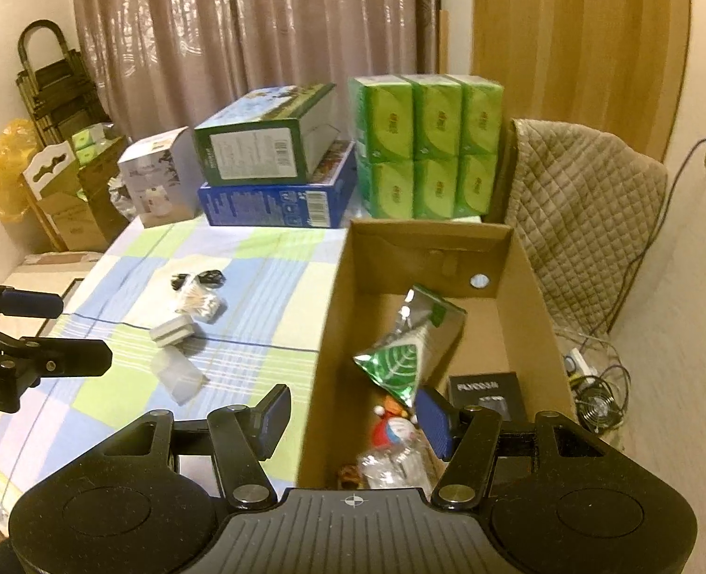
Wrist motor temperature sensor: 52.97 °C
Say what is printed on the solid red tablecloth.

The tablecloth is not solid red; it has a pastel check pattern in blue, green and white.

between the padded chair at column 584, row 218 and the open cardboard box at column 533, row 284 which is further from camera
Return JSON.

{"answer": "padded chair"}

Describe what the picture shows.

A robot gripper faces a table with a checked cloth, an open cardboard box holding various items, and stacked boxes and green packs behind it, with a quilted chair to the right.

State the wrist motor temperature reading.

52.97 °C

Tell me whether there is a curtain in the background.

Yes, there is.

